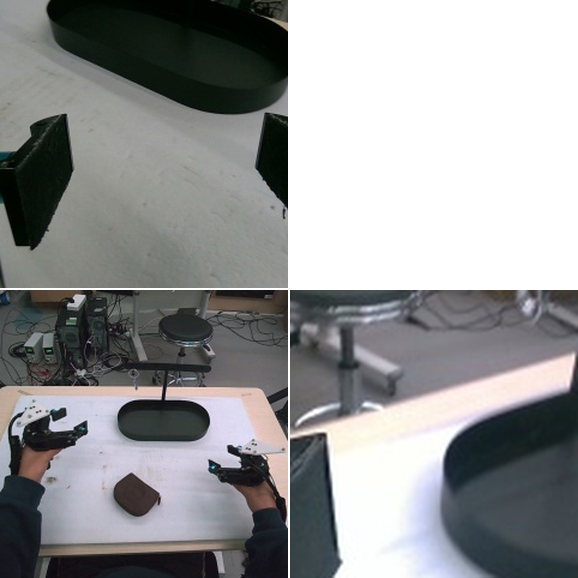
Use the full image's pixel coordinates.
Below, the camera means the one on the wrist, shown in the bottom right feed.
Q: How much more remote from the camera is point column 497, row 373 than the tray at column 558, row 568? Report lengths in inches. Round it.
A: 69
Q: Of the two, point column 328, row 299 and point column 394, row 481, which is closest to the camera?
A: point column 394, row 481
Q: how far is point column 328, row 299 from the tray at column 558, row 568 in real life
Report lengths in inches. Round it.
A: 34
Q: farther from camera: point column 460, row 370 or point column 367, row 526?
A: point column 460, row 370
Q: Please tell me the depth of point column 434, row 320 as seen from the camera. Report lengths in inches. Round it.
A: 95
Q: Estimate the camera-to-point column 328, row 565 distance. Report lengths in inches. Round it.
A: 4
